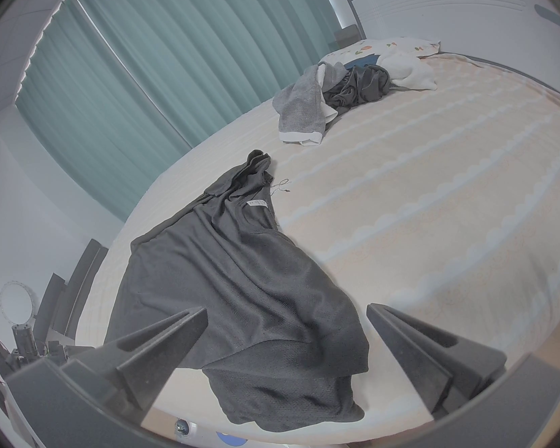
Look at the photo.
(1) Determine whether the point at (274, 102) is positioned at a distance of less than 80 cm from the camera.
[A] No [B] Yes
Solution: [B]
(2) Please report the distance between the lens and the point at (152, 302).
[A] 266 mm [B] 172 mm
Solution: [A]
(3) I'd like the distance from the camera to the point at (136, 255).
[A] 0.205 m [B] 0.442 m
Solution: [B]
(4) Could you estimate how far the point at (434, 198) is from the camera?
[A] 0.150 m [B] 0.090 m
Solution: [A]
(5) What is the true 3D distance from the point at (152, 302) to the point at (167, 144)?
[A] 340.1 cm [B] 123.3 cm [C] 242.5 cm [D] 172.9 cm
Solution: [D]
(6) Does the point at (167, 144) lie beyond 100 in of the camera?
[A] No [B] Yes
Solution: [A]
